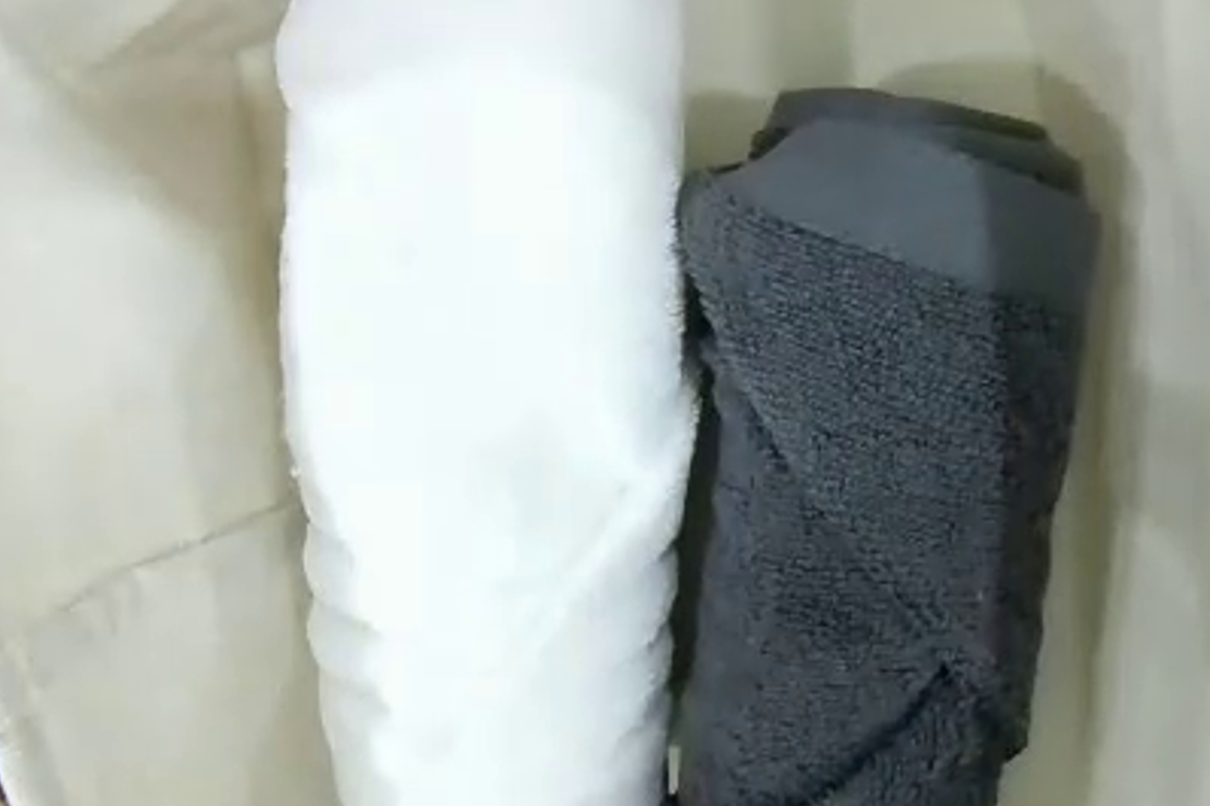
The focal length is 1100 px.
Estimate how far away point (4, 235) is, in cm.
17.9
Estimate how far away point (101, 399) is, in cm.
20.7
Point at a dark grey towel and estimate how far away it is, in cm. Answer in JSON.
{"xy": [886, 275], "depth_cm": 19.1}
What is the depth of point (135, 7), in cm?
18.5
